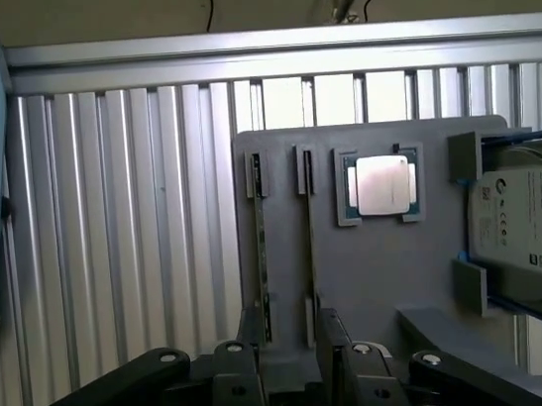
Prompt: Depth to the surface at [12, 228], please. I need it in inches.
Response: 11.8 inches

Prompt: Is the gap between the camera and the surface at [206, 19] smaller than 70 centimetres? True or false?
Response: false

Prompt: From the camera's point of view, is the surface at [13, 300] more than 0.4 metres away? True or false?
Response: false

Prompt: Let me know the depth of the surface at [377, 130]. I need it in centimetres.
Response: 29.6 centimetres

